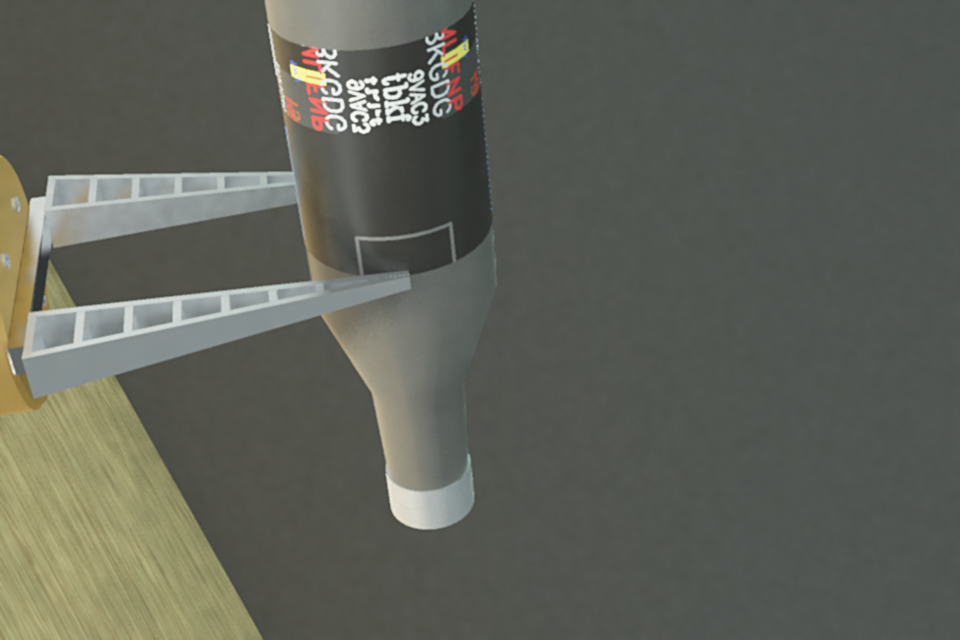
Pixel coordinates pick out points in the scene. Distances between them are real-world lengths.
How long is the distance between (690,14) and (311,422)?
0.58 m

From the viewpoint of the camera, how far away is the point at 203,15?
1688mm

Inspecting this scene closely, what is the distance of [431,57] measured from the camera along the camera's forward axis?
0.45 m

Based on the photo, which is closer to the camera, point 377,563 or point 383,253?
point 383,253

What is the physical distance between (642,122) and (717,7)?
0.15m

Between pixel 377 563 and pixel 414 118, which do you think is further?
pixel 377 563

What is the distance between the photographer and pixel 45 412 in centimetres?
119.5

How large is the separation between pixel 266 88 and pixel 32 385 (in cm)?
124.2

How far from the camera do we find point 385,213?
1.541ft

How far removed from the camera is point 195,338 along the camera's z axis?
0.47 meters

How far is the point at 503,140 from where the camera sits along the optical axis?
64.70 inches

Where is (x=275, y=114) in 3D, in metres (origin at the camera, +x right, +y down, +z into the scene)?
(-0.213, -0.214, 1.661)

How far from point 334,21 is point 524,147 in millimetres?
1212

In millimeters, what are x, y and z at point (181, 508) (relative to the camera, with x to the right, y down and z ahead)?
(-286, 181, 1533)

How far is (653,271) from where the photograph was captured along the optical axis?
63.27 inches

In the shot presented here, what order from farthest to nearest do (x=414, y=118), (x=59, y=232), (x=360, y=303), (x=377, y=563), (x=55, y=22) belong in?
(x=55, y=22), (x=377, y=563), (x=59, y=232), (x=360, y=303), (x=414, y=118)

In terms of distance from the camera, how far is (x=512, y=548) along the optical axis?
1.55 m
